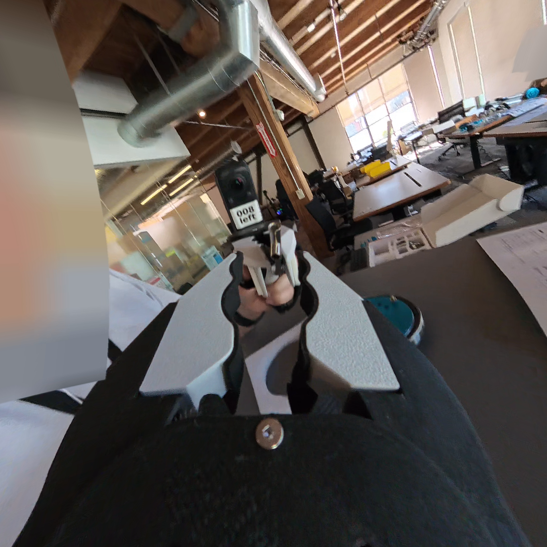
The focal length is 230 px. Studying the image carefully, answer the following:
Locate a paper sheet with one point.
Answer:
(518, 266)

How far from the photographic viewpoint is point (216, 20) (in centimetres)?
216.2

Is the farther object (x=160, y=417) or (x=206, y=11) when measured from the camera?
(x=206, y=11)

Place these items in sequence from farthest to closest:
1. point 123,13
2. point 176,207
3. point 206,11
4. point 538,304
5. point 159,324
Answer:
point 176,207
point 123,13
point 206,11
point 538,304
point 159,324

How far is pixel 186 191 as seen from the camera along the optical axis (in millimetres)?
3601

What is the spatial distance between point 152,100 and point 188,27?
0.79 m

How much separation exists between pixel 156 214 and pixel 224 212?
5.452ft

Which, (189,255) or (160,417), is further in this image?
(189,255)

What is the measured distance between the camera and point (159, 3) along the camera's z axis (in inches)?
68.04

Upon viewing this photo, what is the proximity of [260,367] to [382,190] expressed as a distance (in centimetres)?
274.4

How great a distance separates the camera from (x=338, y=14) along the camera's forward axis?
3.59 meters

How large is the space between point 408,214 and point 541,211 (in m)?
1.28

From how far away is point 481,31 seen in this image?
15.407ft

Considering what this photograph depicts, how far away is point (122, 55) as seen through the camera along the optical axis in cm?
267.8

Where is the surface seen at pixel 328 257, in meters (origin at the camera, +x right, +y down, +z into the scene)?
(0.876, -0.263, 3.684)

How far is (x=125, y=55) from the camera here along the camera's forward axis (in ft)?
8.89

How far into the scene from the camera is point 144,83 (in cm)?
306.6

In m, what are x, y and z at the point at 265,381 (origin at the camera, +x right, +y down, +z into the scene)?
(-0.009, 0.130, 0.277)

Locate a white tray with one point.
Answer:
(470, 210)
